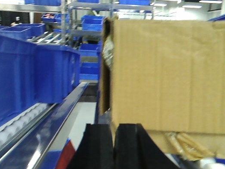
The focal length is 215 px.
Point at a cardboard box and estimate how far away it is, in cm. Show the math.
Position in the image: (178, 75)
Edges: (174, 153), (177, 21)
Span in pixels = √((177 - 174)² + (153 - 21)²) = 132 px
Actual span ≈ 19.2 cm
Distance = focal length · actual span / span in pixels = 215 · 19.2 / 132 = 31.3 cm
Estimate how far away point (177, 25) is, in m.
0.302
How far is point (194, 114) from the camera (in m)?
0.306
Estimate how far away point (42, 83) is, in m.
0.611
